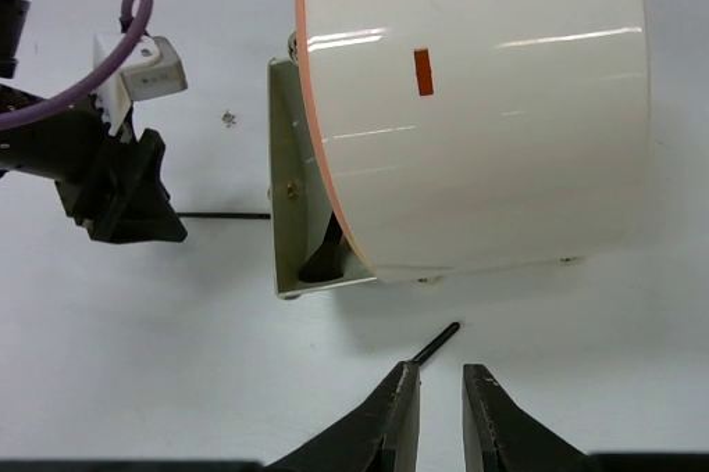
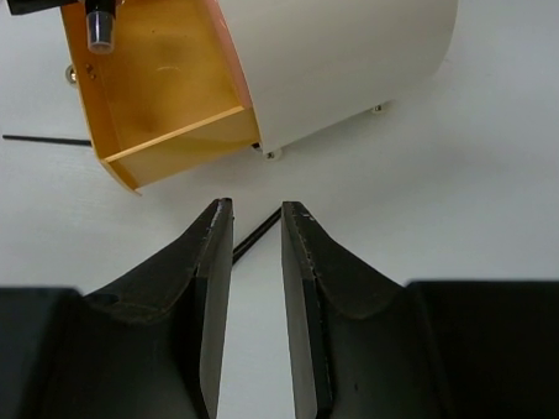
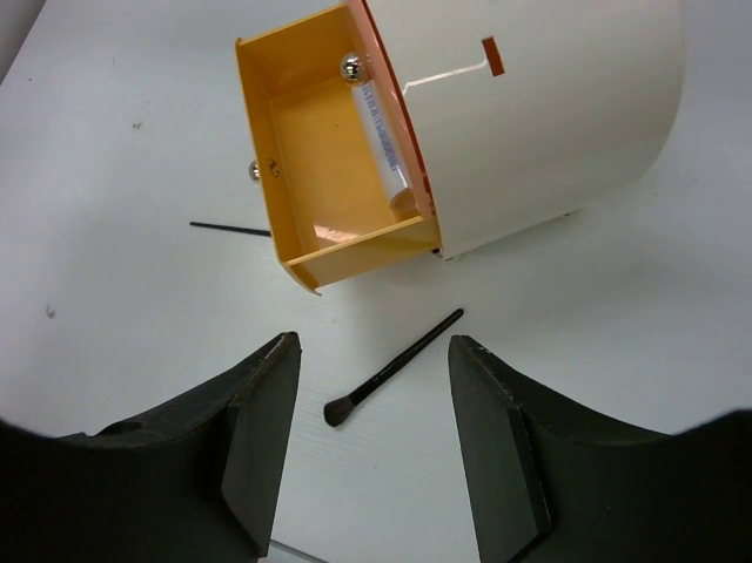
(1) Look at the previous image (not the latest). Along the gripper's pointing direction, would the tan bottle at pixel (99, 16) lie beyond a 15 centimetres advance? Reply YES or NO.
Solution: YES.
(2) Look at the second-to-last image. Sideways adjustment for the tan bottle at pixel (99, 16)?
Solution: 11.8 centimetres left.
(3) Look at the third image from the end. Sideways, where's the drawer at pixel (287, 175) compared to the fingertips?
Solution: 13.0 centimetres left.
